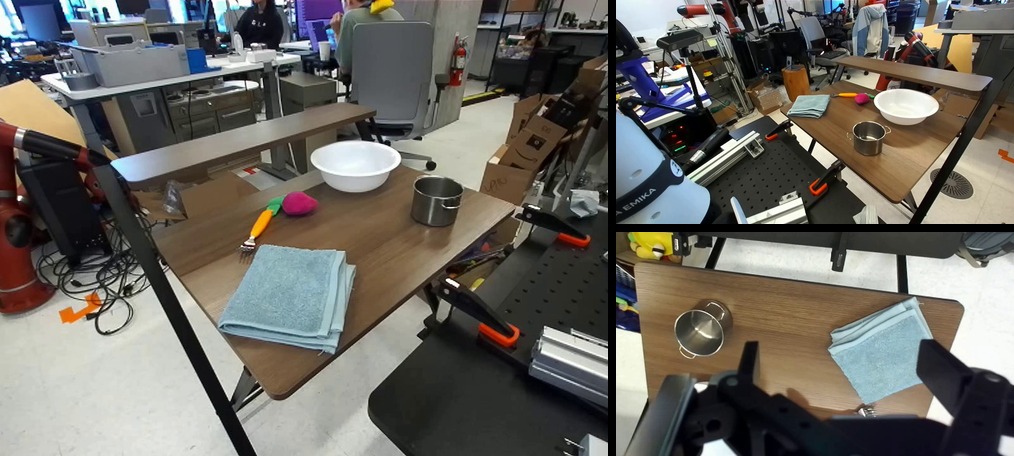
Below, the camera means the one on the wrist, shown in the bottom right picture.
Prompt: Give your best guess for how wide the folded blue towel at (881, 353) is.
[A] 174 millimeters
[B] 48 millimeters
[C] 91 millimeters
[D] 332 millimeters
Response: A

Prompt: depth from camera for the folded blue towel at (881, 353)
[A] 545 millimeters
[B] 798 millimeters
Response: A

